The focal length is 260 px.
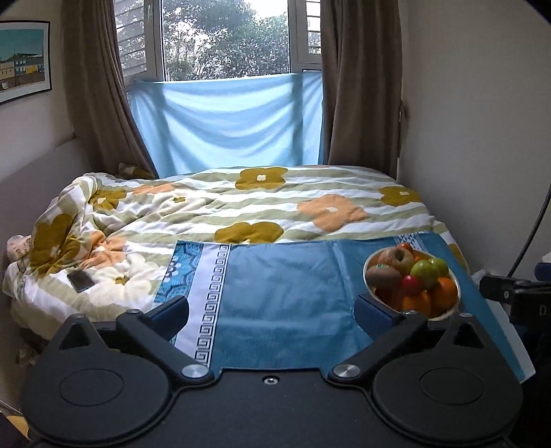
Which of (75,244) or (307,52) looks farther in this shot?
(307,52)

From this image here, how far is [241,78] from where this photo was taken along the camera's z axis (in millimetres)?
1437

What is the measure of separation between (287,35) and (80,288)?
1.795 meters

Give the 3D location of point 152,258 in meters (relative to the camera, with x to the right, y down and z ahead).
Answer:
(-0.434, 0.073, 0.870)

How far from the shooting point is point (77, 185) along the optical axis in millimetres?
894

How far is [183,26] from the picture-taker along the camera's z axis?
3.906 ft

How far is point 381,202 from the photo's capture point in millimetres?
1126

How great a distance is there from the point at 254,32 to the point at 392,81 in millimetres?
944

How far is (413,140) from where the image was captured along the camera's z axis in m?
1.308

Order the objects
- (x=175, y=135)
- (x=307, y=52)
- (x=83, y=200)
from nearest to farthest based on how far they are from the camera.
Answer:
(x=83, y=200) → (x=307, y=52) → (x=175, y=135)

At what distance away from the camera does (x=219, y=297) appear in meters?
0.455

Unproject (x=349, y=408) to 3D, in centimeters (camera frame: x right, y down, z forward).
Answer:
(1.8, 3.9, 4.8)

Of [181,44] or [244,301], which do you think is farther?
[181,44]

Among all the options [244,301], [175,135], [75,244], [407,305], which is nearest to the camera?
[407,305]

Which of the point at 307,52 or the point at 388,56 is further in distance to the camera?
the point at 307,52

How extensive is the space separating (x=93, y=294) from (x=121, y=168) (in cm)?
125.8

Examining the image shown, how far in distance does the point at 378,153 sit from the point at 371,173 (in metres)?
0.263

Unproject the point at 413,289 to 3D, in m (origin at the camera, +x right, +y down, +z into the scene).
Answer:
(0.229, 0.081, 0.364)

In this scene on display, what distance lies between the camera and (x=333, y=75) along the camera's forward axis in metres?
1.322

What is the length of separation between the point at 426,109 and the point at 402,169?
18.48 inches

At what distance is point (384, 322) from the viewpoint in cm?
9.8

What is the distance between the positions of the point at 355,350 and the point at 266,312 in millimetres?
161

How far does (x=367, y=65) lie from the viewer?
4.049ft
